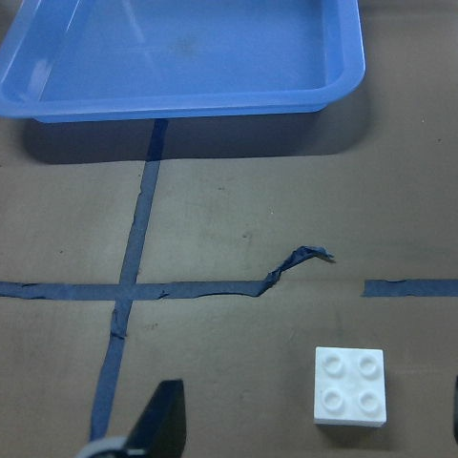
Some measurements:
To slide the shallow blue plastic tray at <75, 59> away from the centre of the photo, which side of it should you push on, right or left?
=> right
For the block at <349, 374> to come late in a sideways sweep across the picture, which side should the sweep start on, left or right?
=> left
